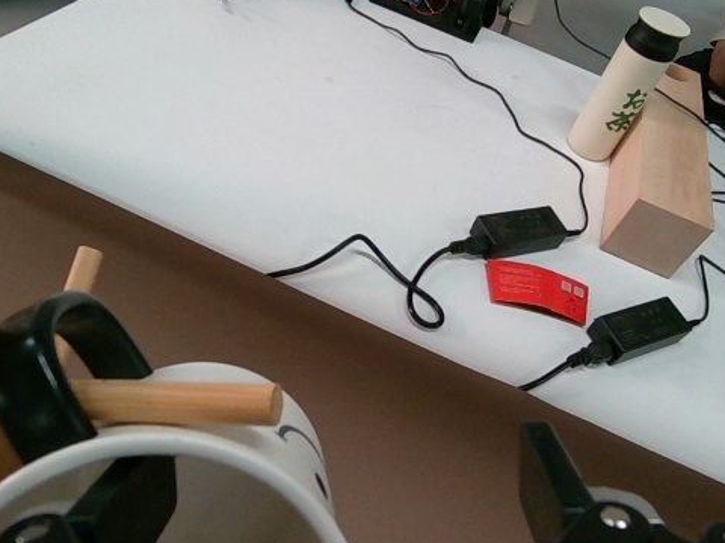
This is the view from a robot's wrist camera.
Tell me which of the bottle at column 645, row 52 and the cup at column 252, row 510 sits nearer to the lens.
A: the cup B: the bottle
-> A
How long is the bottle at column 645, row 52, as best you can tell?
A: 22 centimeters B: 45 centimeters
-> A
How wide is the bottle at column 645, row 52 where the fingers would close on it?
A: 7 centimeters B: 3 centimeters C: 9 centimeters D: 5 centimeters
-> A
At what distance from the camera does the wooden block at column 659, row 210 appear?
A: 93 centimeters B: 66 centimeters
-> B
